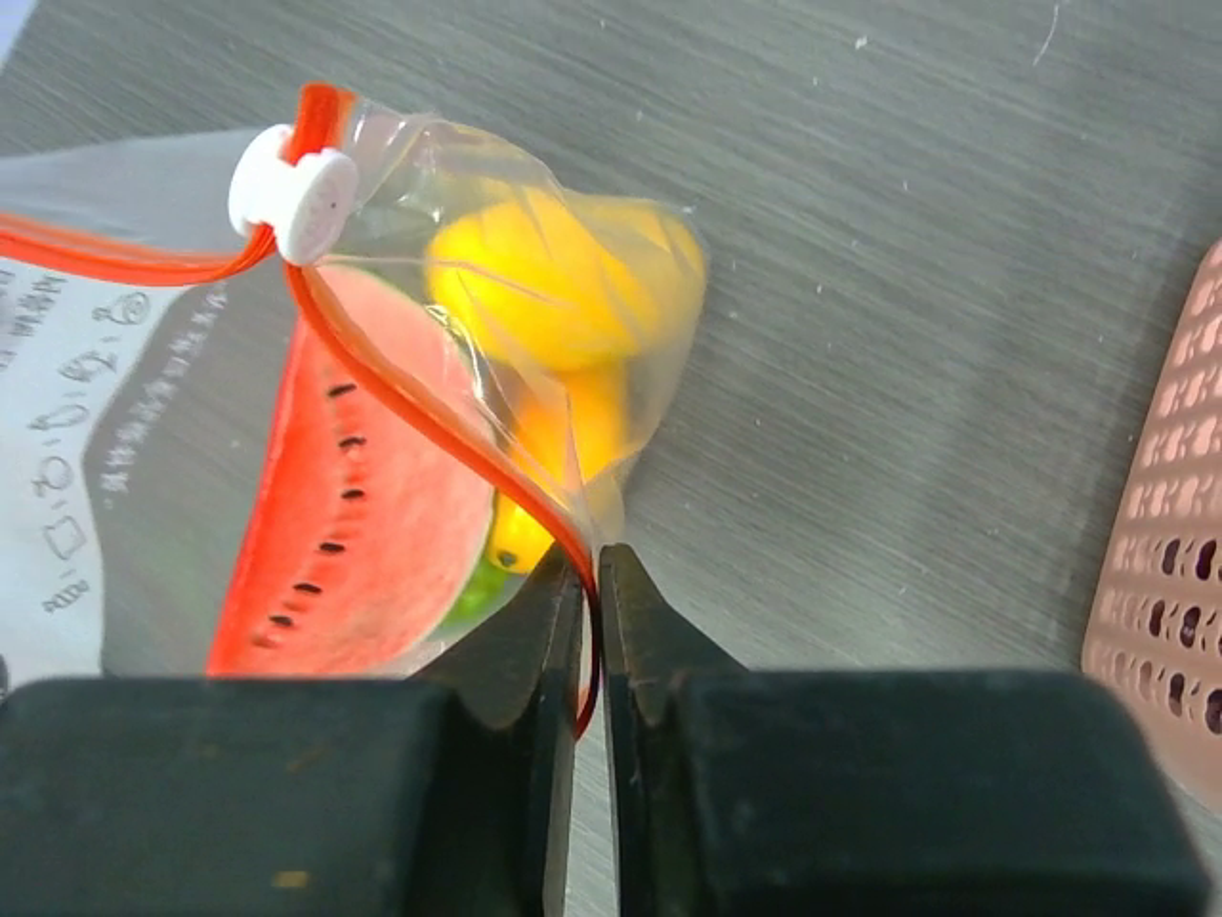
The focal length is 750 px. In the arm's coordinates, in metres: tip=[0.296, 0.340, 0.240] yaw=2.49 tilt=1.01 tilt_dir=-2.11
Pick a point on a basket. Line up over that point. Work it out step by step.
Basket: at (1152, 648)
Going straight down, the gripper lands at: (683, 557)
Gap right in the image ≈ 0.177 m
Gap up in the image ≈ -0.036 m
Image right, in the arm's axes = (cos(yaw), sin(yaw)) = (cos(2.49), sin(2.49)) = (-0.795, 0.606)
Image up, in the arm's axes = (-sin(yaw), cos(yaw)) = (-0.606, -0.795)
Move = gap right × image right + gap up × image up = 0.177 × (-0.795, 0.606) + (-0.036) × (-0.606, -0.795) = (-0.119, 0.136) m
Target = tip + move = (0.296, 0.340) + (-0.119, 0.136) = (0.177, 0.476) m
Distance to move = √((-0.119)² + 0.136²) = 0.181 m
Already lined up (within 0.02 m)? 0.181 ≥ 0.02, so no
